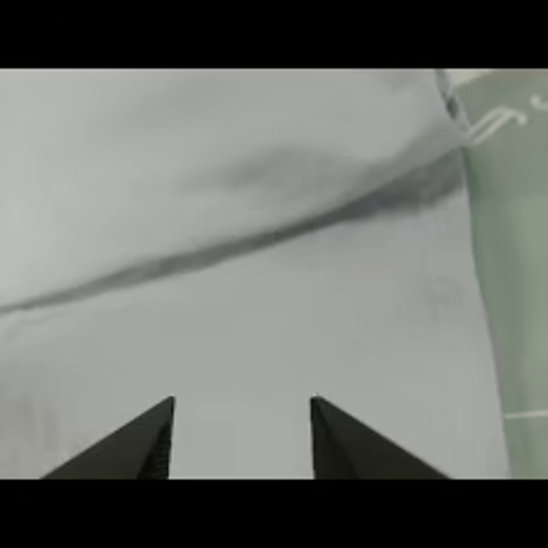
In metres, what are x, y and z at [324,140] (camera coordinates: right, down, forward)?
(0.042, -0.079, 0.271)

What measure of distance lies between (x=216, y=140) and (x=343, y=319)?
12.0 cm

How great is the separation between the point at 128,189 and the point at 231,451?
0.17 m

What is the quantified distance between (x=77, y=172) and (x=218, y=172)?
4.65 inches

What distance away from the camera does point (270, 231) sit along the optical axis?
0.983ft

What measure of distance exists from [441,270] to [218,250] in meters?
0.13

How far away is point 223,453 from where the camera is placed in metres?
0.35

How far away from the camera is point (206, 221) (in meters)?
0.32

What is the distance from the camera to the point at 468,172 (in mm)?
238

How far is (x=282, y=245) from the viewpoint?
0.30 metres

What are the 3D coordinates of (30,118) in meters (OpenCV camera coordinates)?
(-0.143, -0.128, 0.388)

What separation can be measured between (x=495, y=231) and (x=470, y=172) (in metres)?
0.03

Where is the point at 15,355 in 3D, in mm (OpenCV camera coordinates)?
(-177, 41, 448)

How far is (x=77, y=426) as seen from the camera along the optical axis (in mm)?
425

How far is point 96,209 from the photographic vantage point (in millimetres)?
373

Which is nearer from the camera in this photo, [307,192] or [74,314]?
[307,192]

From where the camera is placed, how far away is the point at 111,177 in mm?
360

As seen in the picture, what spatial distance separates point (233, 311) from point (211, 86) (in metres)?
0.12

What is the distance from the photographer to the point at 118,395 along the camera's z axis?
393 mm

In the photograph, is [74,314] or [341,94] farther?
[74,314]
